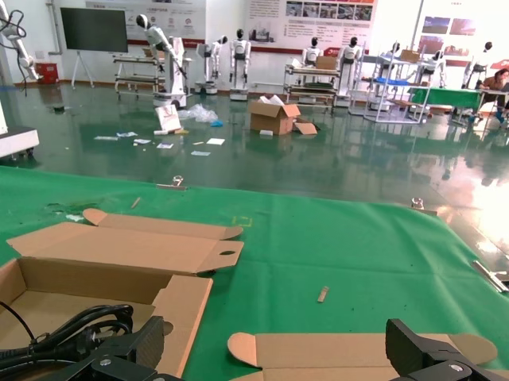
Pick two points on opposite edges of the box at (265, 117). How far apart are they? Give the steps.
Real span ≈ 56.6 cm
Edge pixels: (250, 116), (292, 120)
Span in pixels = √((292 − 250)² + (120 − 116)²) = 42 px
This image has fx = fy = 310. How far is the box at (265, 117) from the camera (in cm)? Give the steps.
Distance = focal length × real span ÷ span in pixels = 310 × 56.6 ÷ 42 = 417.8 cm
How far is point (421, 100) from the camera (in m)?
4.794
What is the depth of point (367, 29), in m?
5.238
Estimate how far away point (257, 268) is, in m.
0.497
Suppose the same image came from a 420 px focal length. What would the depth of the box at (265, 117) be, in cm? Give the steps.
Distance = focal length × real span ÷ span in pixels = 420 × 56.6 ÷ 42 = 566.0 cm
